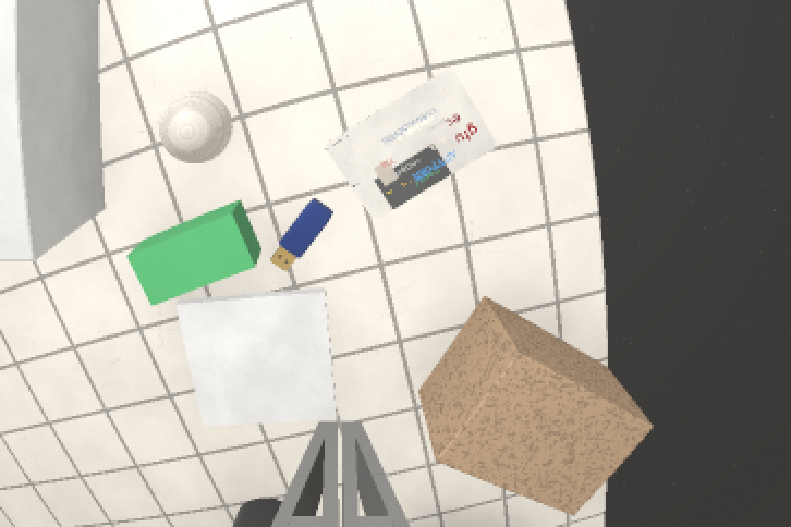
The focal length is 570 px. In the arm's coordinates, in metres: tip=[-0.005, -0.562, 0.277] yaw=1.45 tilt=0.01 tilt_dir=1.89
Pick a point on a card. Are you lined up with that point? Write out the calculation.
Card: at (412, 144)
Where the gripper would land: (332, 181)
Gap right in the image ≈ 0.046 m
Gap up in the image ≈ 0.023 m
Image right, in the arm's axes = (cos(yaw), sin(yaw)) = (cos(1.45), sin(1.45)) = (0.121, 0.993)
Image up, in the arm's axes = (-sin(yaw), cos(yaw)) = (-0.993, 0.121)
Move = gap right × image right + gap up × image up = 0.046 × (0.121, 0.993) + 0.023 × (-0.993, 0.121) = (-0.017, 0.048) m
Target = tip + move = (-0.005, -0.562) + (-0.017, 0.048) = (-0.022, -0.514) m
Distance to move = √((-0.017)² + 0.048²) = 0.051 m
Lined up (within 0.02 m)? 0.051 ≥ 0.02, so no
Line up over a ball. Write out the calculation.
Ball: at (195, 127)
Where the gripper would land: (332, 181)
Gap right in the image ≈ -0.069 m
Gap up in the image ≈ 0.039 m
Image right, in the arm's axes = (cos(yaw), sin(yaw)) = (cos(1.45), sin(1.45)) = (0.121, 0.993)
Image up, in the arm's axes = (-sin(yaw), cos(yaw)) = (-0.993, 0.121)
Move = gap right × image right + gap up × image up = -0.069 × (0.121, 0.993) + 0.039 × (-0.993, 0.121) = (-0.047, -0.064) m
Target = tip + move = (-0.005, -0.562) + (-0.047, -0.064) = (-0.052, -0.626) m
Distance to move = √((-0.047)² + (-0.064)²) = 0.079 m
Lined up before the move (within 0.02 m)? 0.079 ≥ 0.02, so no
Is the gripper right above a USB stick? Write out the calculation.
USB stick: at (301, 234)
Where the gripper would land: (332, 181)
Gap right in the image ≈ -0.018 m
Gap up in the image ≈ -0.028 m
Image right, in the arm's axes = (cos(yaw), sin(yaw)) = (cos(1.45), sin(1.45)) = (0.121, 0.993)
Image up, in the arm's axes = (-sin(yaw), cos(yaw)) = (-0.993, 0.121)
Move = gap right × image right + gap up × image up = -0.018 × (0.121, 0.993) + (-0.028) × (-0.993, 0.121) = (0.026, -0.021) m
Target = tip + move = (-0.005, -0.562) + (0.026, -0.021) = (0.021, -0.583) m
Distance to move = √(0.026² + (-0.021)²) = 0.033 m
Lined up (within 0.02 m)? 0.033 ≥ 0.02, so no
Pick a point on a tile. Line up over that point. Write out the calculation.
Tile: at (260, 358)
Where the gripper would land: (332, 181)
Gap right in the image ≈ -0.048 m
Gap up in the image ≈ -0.112 m
Image right, in the arm's axes = (cos(yaw), sin(yaw)) = (cos(1.45), sin(1.45)) = (0.121, 0.993)
Image up, in the arm's axes = (-sin(yaw), cos(yaw)) = (-0.993, 0.121)
Move = gap right × image right + gap up × image up = -0.048 × (0.121, 0.993) + (-0.112) × (-0.993, 0.121) = (0.105, -0.061) m
Target = tip + move = (-0.005, -0.562) + (0.105, -0.061) = (0.100, -0.623) m
Distance to move = √(0.105² + (-0.061)²) = 0.121 m
Lined up before the move (within 0.02 m)? 0.121 ≥ 0.02, so no
